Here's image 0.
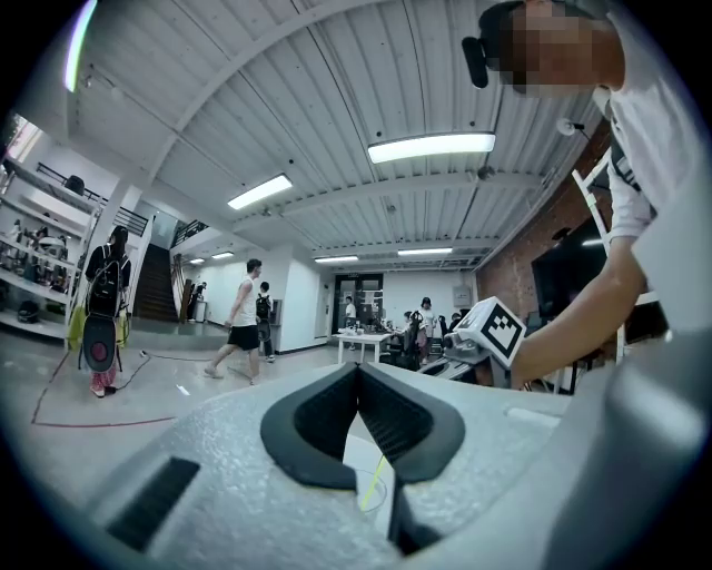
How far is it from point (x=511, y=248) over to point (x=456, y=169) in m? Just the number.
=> 2.16
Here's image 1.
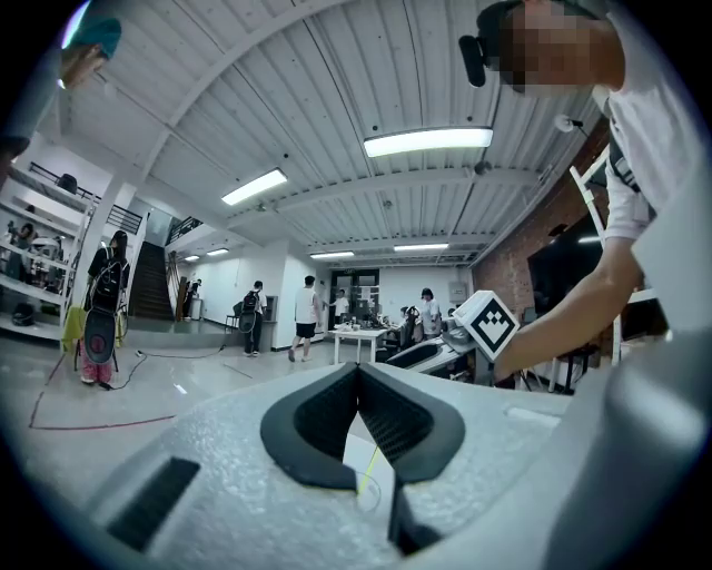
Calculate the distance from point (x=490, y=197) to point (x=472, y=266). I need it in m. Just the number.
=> 2.34
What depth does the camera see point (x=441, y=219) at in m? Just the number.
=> 3.11
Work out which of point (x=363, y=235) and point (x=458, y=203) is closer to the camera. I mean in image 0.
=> point (x=458, y=203)
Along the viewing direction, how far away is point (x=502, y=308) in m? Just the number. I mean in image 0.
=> 0.18
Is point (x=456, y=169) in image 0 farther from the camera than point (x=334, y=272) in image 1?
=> no
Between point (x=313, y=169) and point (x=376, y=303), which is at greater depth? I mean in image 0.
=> point (x=376, y=303)
